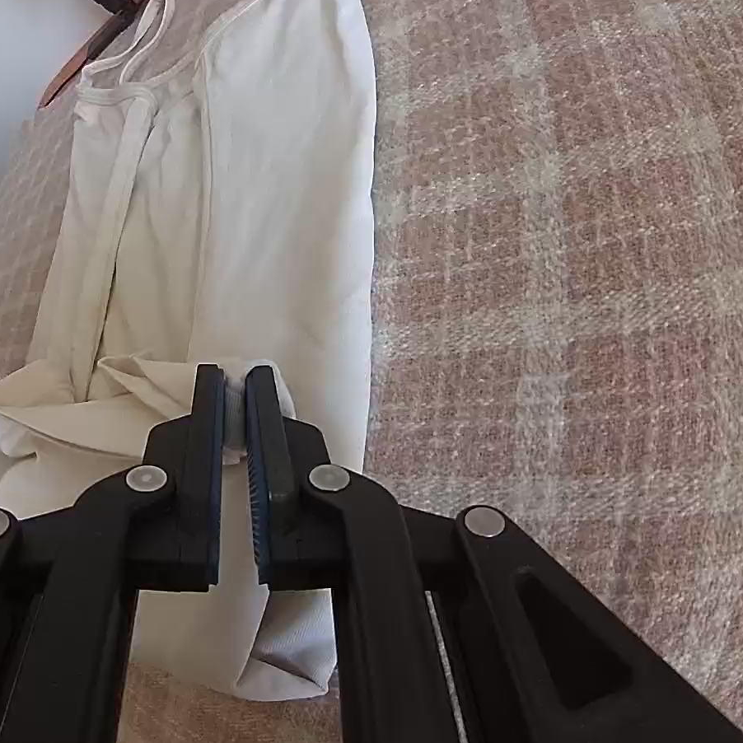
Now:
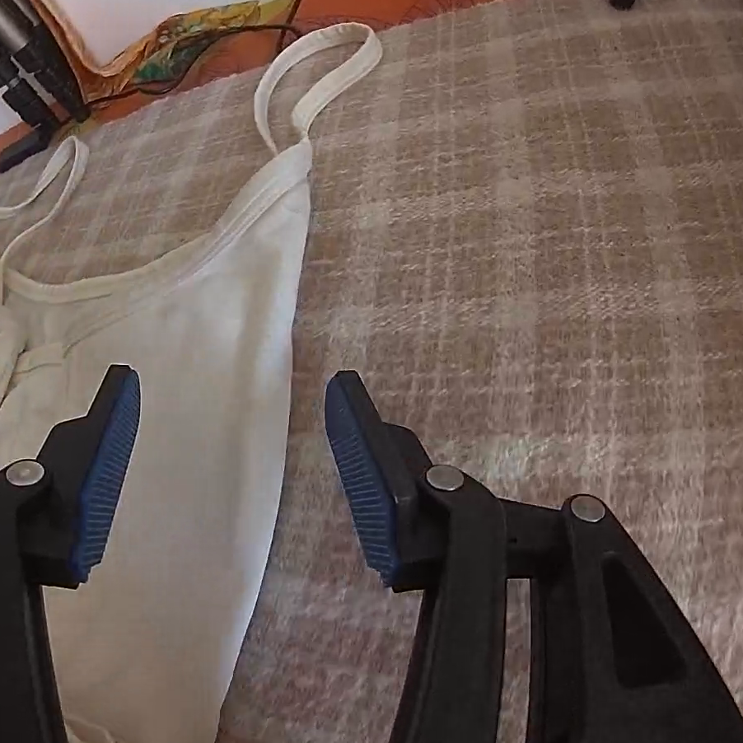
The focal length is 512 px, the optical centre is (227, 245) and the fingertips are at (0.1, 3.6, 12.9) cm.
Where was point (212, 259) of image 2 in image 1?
out of view
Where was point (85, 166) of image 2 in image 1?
[174, 5]
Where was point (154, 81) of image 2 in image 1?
out of view
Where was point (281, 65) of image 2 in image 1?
out of view
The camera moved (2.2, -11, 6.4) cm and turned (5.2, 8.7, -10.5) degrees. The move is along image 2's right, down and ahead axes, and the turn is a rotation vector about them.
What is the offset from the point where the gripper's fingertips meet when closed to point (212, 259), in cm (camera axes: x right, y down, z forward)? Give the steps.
Match in image 1: out of view, so can't triangulate
Depth ≈ 16.0 cm
Right of the camera = (x - centre x) · depth / focal length = (212 - 227) · 16.0 / 512 = -0.5 cm
Down from the camera = (y - centre y) · depth / focal length = (259 - 245) · 16.0 / 512 = 0.4 cm
From the fingertips = (right, down, depth) - fingertips = (-0.5, 0.4, 16.0) - (0.1, 3.6, 12.9) = (-0.6, -3.2, 3.1) cm
Would the fingertips close on that exact spot? no
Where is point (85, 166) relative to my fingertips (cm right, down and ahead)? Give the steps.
Match in image 1: (174, 5)
Lens distortion: too large to triangulate
Depth ≈ 30.3 cm
Right of the camera ≈ -8.7 cm
Down from the camera ≈ -4.8 cm
From the fingertips = (right, down, depth) - fingertips = (-8.7, -4.8, 30.3) - (0.1, 3.6, 12.9) = (-8.8, -8.4, 17.4) cm
Would the fingertips close on that exact spot? no
